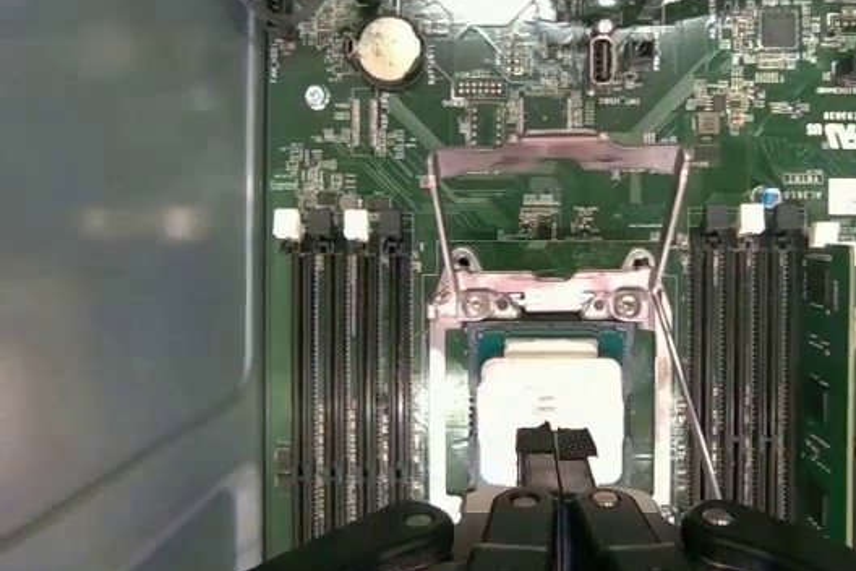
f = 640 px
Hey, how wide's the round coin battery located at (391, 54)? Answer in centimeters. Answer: 2.3 centimeters
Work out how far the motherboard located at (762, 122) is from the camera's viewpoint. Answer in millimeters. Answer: 204 millimeters
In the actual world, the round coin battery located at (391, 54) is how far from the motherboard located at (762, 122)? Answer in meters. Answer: 0.119 meters
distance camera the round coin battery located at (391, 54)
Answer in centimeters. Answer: 19.9 centimeters
